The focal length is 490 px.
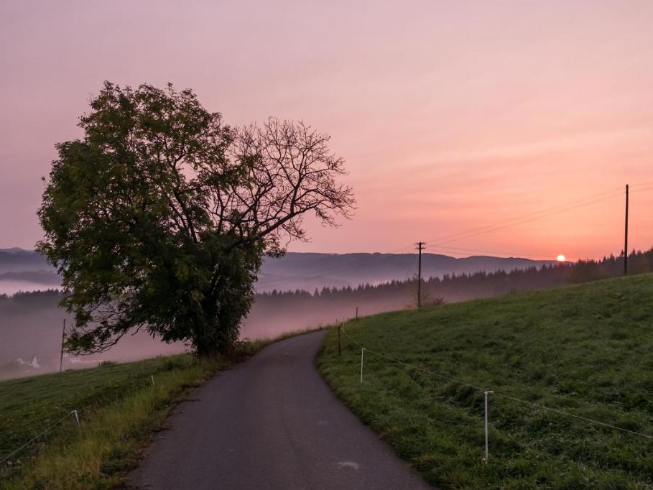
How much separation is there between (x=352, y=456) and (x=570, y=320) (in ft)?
48.0

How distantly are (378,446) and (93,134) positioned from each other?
2076cm

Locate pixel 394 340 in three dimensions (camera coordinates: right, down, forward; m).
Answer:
(3.72, 5.15, 26.27)

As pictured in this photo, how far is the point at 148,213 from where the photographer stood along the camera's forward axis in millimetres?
24088

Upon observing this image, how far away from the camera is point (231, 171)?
1092 inches

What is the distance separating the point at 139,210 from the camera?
2361 centimetres

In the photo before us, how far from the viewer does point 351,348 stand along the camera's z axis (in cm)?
2768

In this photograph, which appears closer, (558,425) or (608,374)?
(558,425)

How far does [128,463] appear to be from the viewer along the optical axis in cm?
925

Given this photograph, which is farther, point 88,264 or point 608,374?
point 88,264

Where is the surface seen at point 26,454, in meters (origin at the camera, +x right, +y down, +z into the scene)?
(-8.03, 5.62, 13.51)

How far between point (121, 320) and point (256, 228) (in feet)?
29.3

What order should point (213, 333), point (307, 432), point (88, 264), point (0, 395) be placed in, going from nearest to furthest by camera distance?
point (307, 432) → point (88, 264) → point (213, 333) → point (0, 395)

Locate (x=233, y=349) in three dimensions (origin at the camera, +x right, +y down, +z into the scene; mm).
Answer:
(-5514, 6194, 29224)

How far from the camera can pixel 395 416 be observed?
38.9ft

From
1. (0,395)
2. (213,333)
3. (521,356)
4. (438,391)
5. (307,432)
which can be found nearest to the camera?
(307,432)

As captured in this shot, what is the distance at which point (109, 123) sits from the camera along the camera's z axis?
2458 centimetres

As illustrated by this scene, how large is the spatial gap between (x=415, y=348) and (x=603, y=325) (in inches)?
304

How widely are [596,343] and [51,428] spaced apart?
17.4m

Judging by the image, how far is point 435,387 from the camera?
14.4m

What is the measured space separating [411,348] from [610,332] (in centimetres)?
833

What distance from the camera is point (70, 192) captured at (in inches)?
919

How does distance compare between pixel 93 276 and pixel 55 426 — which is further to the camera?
pixel 93 276
